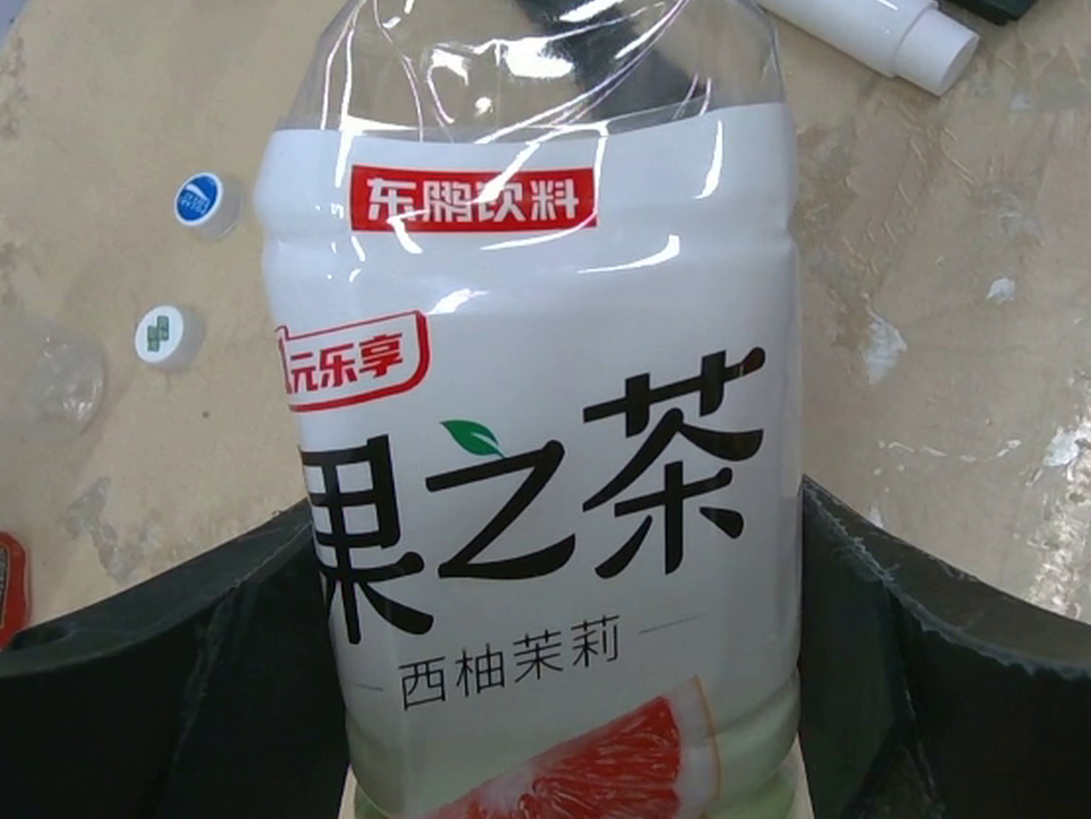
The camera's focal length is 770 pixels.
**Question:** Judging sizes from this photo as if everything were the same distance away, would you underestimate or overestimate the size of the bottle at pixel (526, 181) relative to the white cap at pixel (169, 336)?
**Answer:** overestimate

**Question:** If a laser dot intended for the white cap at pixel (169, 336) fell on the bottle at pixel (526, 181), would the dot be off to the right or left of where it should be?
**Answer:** right

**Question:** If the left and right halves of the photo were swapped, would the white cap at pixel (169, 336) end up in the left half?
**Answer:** no

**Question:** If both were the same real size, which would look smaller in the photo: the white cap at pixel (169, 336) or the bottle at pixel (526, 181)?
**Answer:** the white cap

